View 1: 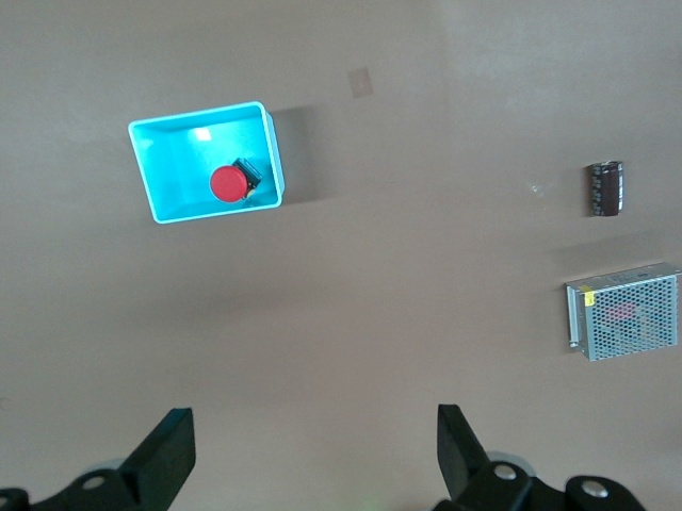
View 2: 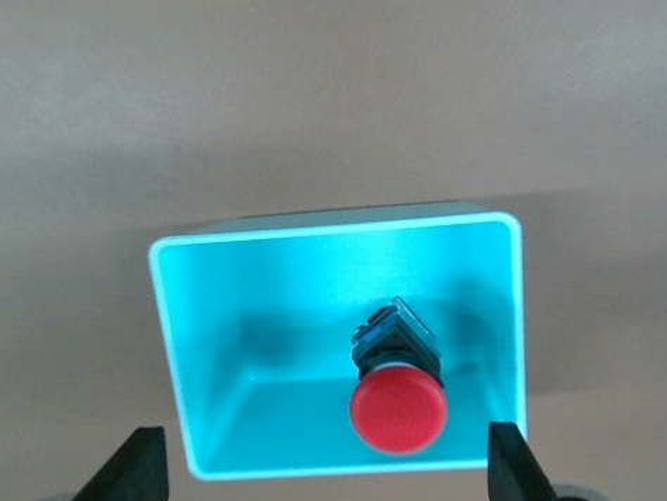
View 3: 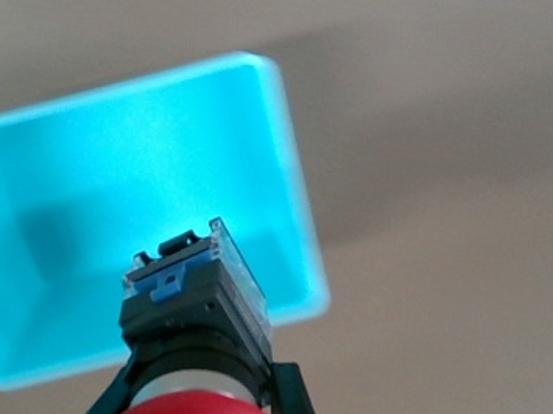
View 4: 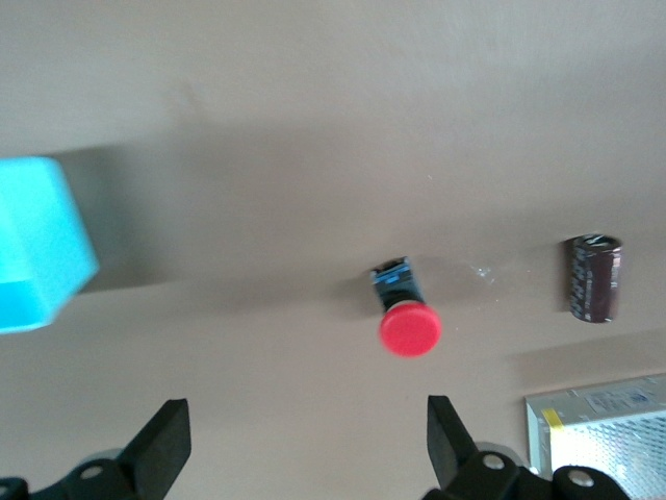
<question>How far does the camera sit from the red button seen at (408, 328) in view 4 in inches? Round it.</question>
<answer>10 in</answer>
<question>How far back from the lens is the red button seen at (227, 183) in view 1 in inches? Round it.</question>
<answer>17 in</answer>
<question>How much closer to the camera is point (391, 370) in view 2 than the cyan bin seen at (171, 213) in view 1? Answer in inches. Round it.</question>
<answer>10 in</answer>
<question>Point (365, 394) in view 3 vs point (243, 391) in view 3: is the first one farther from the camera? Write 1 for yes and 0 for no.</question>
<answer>1</answer>
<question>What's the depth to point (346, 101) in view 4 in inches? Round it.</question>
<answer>10 in</answer>
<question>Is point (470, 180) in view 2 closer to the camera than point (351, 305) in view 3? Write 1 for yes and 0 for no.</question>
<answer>1</answer>
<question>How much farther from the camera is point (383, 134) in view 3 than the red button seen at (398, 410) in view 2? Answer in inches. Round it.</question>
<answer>3 in</answer>
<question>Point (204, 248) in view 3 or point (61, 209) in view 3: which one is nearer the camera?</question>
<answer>point (204, 248) in view 3</answer>
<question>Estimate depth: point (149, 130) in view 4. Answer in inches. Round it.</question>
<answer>11 in</answer>
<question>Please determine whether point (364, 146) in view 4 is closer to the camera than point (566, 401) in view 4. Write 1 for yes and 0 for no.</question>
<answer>1</answer>
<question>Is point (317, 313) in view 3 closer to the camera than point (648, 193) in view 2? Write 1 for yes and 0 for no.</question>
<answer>0</answer>
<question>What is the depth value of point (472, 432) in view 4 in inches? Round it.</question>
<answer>15 in</answer>
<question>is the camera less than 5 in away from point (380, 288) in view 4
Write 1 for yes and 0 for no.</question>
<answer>0</answer>
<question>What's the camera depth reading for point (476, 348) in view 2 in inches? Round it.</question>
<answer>11 in</answer>
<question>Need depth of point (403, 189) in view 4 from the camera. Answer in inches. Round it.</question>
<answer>11 in</answer>
